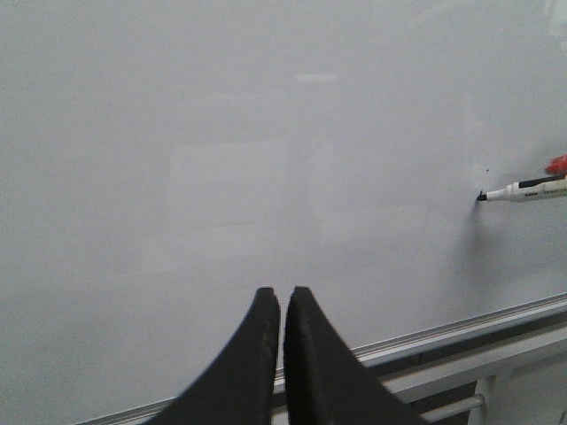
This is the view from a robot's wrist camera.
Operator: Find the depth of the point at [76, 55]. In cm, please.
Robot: Its depth is about 20.6 centimetres.
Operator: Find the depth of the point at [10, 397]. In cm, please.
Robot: Its depth is about 25.6 centimetres.
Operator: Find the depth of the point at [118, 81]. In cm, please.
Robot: Its depth is about 21.6 centimetres.
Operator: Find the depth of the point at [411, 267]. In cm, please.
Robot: Its depth is about 33.2 centimetres.
